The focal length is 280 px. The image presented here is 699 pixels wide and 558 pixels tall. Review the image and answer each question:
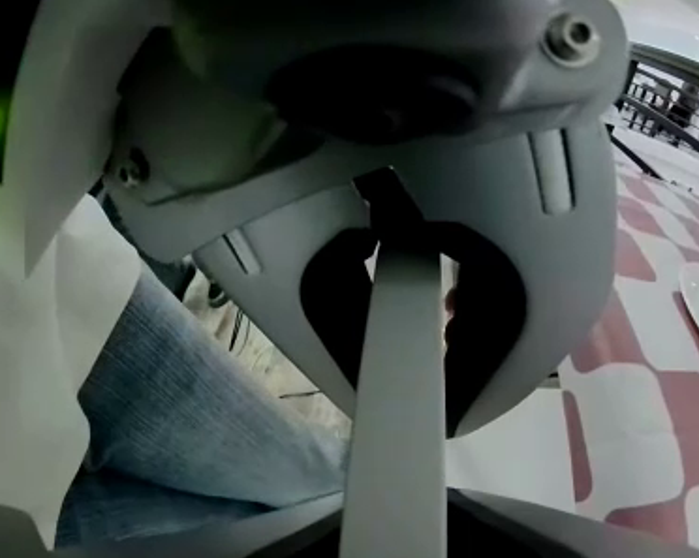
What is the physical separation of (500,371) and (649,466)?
0.447 feet

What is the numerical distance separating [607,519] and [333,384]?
0.177m

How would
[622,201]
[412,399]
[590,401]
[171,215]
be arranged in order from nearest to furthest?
[412,399]
[171,215]
[590,401]
[622,201]

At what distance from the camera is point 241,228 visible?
0.270 feet

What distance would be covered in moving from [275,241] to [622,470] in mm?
209

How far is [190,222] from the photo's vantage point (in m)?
0.080

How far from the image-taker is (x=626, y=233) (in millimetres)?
219

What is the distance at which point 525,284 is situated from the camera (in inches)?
2.54

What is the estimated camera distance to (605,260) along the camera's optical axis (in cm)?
5.4

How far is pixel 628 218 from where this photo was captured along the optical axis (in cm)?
23.8

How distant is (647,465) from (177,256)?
24.4cm

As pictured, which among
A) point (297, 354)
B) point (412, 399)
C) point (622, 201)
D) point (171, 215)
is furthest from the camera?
point (622, 201)

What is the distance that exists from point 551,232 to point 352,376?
82mm

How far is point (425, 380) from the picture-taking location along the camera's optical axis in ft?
0.159

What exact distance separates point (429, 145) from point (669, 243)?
37.3cm

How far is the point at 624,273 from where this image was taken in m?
0.181

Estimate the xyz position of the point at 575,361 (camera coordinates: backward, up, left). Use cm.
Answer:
(-15.5, -5.3, -16.0)

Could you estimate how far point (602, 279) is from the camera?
56 mm

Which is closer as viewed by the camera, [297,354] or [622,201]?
[297,354]

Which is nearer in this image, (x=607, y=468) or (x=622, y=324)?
(x=607, y=468)

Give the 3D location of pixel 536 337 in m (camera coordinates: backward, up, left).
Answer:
(-0.071, -0.015, -0.055)

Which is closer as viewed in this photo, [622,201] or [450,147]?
[450,147]

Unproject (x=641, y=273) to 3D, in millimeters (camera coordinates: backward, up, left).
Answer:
(-179, 22, -261)
